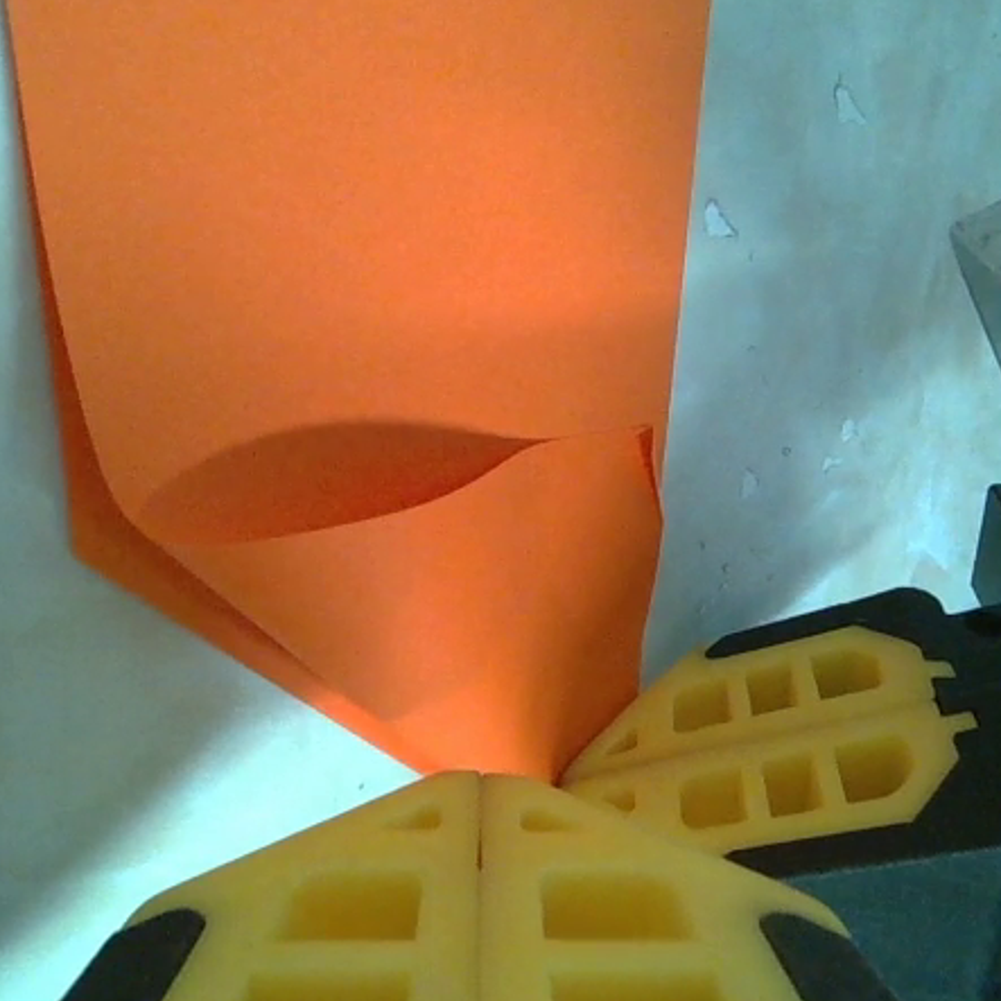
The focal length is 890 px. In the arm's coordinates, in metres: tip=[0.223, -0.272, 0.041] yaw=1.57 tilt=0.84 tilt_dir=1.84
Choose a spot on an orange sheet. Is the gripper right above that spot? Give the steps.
Orange sheet: at (360, 193)
Going straight down, the gripper lands at: (320, 729)
Offset right in the picture: about 0.007 m
Offset up in the picture: about 0.065 m
Picture right, in the arm's axes = (cos(yaw), sin(yaw)) = (cos(1.57), sin(1.57)) = (0.001, 1.000)
Picture up, in the arm's axes = (-sin(yaw), cos(yaw)) = (-1.000, 0.001)
Move = offset right * picture right + offset up * picture up = 0.007 * (0.001, 1.000) + 0.065 * (-1.000, 0.001) = (-0.065, 0.007) m
New position = tip + move = (0.223, -0.272) + (-0.065, 0.007) = (0.158, -0.265) m
Distance to move = sqrt((-0.065)^2 + 0.007^2) = 0.065 m
Lined up (within 0.02 m)? 0.065 >= 0.02, so no
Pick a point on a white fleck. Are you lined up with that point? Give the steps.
White fleck: at (717, 222)
Going straight down, the gripper lands at: (320, 729)
Offset right in the picture: about 0.085 m
Offset up in the picture: about 0.064 m
Picture right, in the arm's axes = (cos(yaw), sin(yaw)) = (cos(1.57), sin(1.57)) = (0.001, 1.000)
Picture up, in the arm's axes = (-sin(yaw), cos(yaw)) = (-1.000, 0.001)
Move = offset right * picture right + offset up * picture up = 0.085 * (0.001, 1.000) + 0.064 * (-1.000, 0.001) = (-0.064, 0.085) m
New position = tip + move = (0.223, -0.272) + (-0.064, 0.085) = (0.159, -0.187) m
Distance to move = sqrt((-0.064)^2 + 0.085^2) = 0.106 m
Lined up (within 0.02 m)? 0.106 >= 0.02, so no
